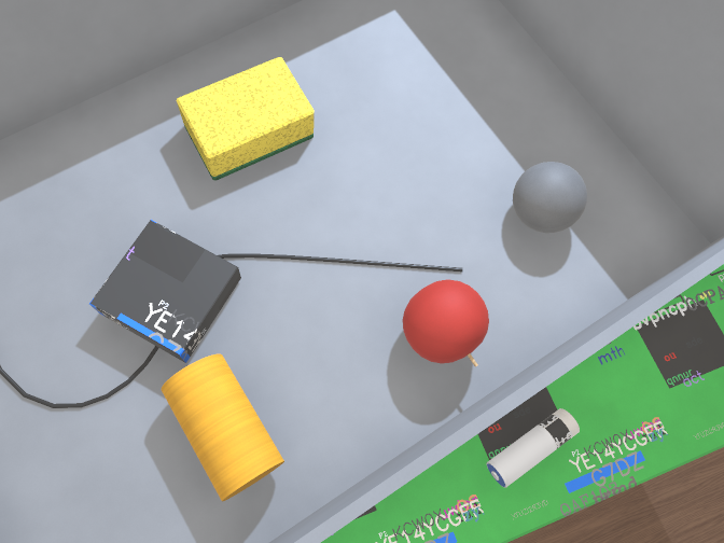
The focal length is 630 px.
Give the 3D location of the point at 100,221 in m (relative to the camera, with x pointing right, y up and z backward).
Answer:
(-0.211, 0.040, -0.504)

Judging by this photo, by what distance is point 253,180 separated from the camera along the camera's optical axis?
528 millimetres

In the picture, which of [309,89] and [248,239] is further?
[309,89]

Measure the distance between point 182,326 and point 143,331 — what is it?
27 mm

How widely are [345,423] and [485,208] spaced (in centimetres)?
21.4

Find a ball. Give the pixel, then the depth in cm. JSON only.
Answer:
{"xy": [550, 197], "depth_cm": 48.6}

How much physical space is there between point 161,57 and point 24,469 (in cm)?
35.1

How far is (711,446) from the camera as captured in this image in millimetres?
488

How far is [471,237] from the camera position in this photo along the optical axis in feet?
1.728

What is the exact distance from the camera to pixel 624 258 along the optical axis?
0.532 m

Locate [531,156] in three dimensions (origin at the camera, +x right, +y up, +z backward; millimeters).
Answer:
(148, 100, -558)

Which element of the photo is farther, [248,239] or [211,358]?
[248,239]

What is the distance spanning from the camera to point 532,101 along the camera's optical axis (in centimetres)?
57.8

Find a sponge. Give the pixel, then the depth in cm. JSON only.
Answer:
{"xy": [247, 117], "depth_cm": 50.2}

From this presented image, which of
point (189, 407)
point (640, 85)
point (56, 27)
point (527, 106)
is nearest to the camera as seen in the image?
point (189, 407)

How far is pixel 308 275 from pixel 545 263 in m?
0.194

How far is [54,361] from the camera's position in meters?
0.463

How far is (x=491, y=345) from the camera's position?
497mm

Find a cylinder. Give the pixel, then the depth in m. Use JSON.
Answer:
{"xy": [221, 426], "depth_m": 0.412}

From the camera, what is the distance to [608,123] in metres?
0.574
